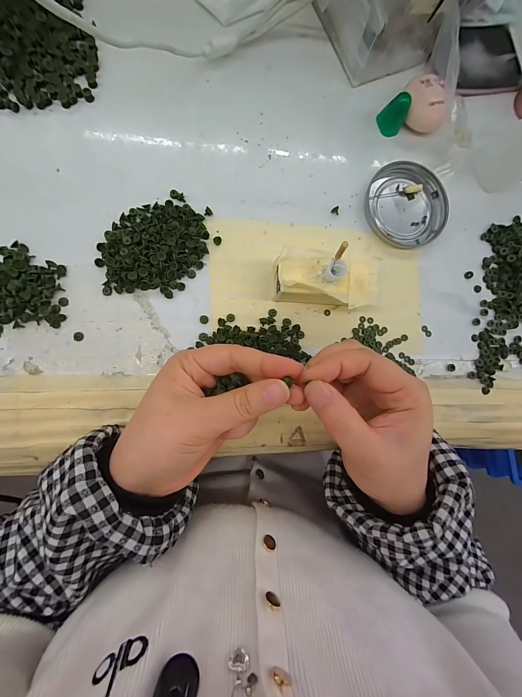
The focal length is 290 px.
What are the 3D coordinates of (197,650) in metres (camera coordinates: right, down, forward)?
(-0.035, 0.165, 0.157)

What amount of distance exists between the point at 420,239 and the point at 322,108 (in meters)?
0.154

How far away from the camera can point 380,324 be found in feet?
0.858

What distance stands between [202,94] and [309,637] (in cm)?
41.4

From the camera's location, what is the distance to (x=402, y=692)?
0.151 metres

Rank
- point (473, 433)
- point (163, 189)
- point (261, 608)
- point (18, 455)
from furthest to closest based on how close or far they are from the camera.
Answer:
1. point (473, 433)
2. point (163, 189)
3. point (18, 455)
4. point (261, 608)

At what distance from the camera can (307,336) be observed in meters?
0.251

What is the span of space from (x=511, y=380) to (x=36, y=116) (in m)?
0.476

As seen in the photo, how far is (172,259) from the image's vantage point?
0.755ft

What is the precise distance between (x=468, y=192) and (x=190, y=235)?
0.923 feet

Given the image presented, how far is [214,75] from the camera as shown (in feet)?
0.845

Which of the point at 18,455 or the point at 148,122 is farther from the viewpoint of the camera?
the point at 148,122

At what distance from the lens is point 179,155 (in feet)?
0.812

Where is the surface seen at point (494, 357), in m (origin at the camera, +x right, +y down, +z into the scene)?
(0.222, 0.008, 0.272)

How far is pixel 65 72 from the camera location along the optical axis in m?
0.234

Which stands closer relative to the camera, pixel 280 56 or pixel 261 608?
pixel 261 608

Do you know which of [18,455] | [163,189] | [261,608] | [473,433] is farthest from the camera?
[473,433]

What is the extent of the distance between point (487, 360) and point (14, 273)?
407mm

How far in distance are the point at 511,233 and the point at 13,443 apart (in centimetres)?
47.1

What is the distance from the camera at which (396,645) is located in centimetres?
17.2

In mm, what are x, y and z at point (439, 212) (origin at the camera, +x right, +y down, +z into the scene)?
(170, -129, 272)

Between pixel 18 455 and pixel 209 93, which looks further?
pixel 209 93

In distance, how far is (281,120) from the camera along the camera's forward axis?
0.863 ft
